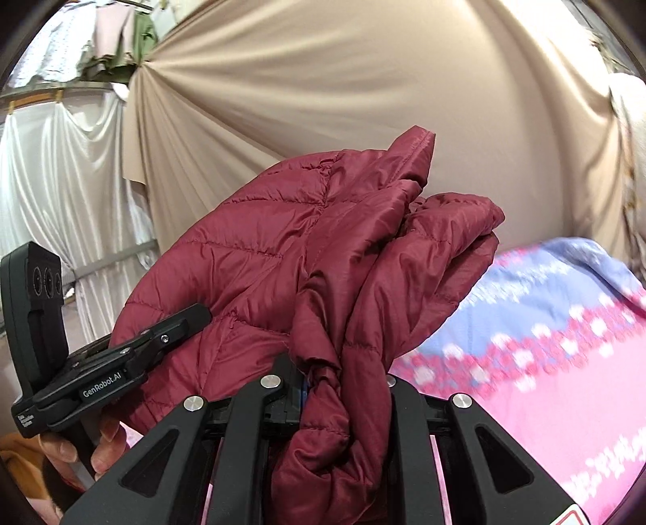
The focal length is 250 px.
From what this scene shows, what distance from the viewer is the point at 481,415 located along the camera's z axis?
5.6 centimetres

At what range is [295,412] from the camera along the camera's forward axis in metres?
0.069

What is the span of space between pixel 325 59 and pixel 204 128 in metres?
0.394

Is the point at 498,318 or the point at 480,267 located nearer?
the point at 480,267

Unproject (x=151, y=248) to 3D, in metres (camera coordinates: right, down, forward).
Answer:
(-0.657, -0.081, 0.811)

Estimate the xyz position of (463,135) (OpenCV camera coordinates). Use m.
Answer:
(0.289, -0.273, 0.399)

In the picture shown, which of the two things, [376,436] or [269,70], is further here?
[269,70]

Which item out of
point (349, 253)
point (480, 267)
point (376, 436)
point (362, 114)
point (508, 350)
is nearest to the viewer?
point (376, 436)

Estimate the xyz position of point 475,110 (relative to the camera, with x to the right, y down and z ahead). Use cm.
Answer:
(31.1, -32.4, 36.2)

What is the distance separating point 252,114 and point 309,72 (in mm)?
173

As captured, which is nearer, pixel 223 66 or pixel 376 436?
pixel 376 436

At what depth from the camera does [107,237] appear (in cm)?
64.1

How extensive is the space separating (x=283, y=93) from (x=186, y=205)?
1.599 feet

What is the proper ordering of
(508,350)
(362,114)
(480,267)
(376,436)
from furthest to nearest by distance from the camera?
(362,114) > (508,350) > (480,267) > (376,436)

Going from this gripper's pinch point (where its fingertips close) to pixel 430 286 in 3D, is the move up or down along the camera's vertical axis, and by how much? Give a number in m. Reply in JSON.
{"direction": "up", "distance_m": 0.030}

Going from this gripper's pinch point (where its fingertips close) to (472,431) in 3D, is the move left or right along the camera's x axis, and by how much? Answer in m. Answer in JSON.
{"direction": "right", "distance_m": 0.042}

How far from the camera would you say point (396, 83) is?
1.251ft

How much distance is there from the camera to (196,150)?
2.060ft

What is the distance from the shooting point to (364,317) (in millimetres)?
86

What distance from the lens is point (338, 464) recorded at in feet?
0.202

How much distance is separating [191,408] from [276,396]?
0.092 ft

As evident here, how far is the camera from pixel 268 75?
0.444 m

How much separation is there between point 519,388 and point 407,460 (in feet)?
1.362

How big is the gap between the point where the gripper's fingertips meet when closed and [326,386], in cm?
5.3

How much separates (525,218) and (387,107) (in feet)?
1.346

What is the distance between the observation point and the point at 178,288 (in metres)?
0.173

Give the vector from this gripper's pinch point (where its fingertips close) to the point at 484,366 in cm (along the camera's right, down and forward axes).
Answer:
(29.3, 13.7, 23.1)
